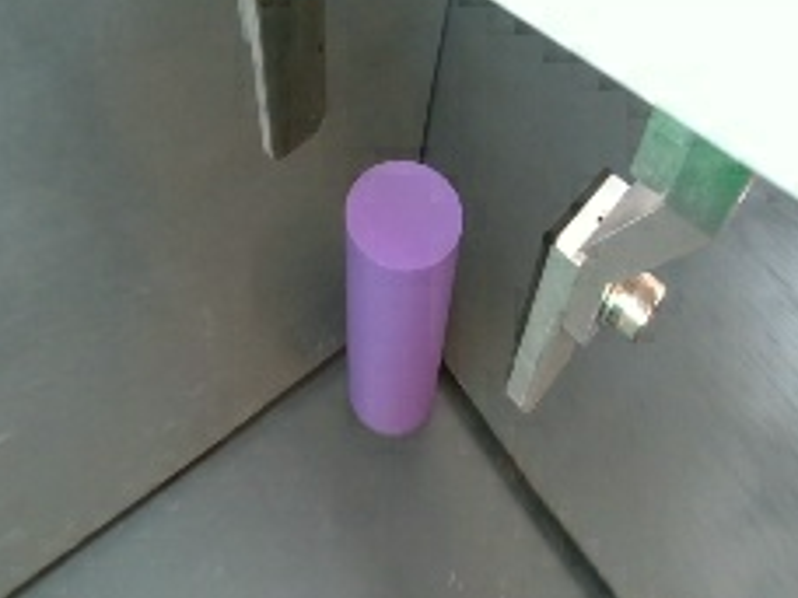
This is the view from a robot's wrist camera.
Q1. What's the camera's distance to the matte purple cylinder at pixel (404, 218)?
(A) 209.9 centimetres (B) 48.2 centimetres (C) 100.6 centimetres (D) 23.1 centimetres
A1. D

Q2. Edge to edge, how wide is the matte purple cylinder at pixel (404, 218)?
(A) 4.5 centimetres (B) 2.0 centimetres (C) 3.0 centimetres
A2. A

